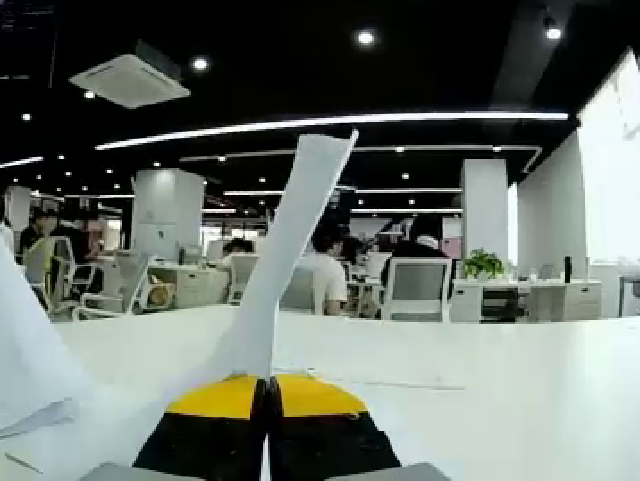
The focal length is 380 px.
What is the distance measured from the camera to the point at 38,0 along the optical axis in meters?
0.522

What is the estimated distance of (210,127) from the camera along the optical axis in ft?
15.409

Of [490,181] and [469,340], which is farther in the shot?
[490,181]

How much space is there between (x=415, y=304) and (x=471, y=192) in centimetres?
371.9

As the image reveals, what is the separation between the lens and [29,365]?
0.894 ft

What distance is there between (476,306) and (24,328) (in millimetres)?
3160

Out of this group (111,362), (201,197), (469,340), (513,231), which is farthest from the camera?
(513,231)

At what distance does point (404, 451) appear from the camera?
1.017 feet

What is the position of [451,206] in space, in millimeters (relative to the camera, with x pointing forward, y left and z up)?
(5791, -2121, 507)

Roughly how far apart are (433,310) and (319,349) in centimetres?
197.7

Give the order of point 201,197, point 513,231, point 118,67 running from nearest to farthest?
point 118,67, point 201,197, point 513,231

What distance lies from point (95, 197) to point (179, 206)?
4.238 feet

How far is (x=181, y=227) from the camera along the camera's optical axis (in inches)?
202.52

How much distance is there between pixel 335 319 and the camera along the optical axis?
1134 millimetres

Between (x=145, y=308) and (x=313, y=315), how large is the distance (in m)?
2.760

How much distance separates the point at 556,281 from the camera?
295.0 cm

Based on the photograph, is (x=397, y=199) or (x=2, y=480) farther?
(x=397, y=199)

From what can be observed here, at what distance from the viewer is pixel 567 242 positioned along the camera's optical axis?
425.7 cm

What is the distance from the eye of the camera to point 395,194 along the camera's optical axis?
5716 millimetres

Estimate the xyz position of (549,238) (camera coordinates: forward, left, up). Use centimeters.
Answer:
(484.9, -342.5, -5.1)

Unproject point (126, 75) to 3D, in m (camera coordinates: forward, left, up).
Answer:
(2.902, 1.762, 1.513)

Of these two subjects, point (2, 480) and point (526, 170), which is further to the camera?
point (526, 170)

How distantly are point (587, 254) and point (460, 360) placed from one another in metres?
4.293
